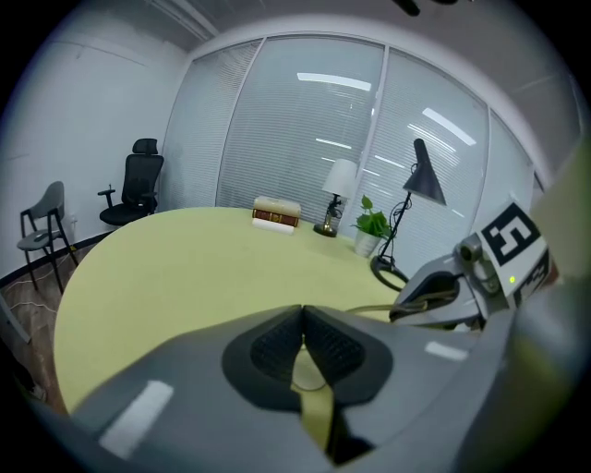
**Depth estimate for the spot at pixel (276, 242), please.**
Approx. 46.2 centimetres

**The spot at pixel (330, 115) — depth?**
Approx. 78.3 centimetres

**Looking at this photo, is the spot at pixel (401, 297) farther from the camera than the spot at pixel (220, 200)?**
No

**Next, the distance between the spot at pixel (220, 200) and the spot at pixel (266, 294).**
Approx. 119.5 centimetres

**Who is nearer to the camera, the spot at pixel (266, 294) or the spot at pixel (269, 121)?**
The spot at pixel (266, 294)

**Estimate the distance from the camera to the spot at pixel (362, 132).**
Approx. 76.9 centimetres

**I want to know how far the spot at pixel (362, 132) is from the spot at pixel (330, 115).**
Approx. 25.3 centimetres

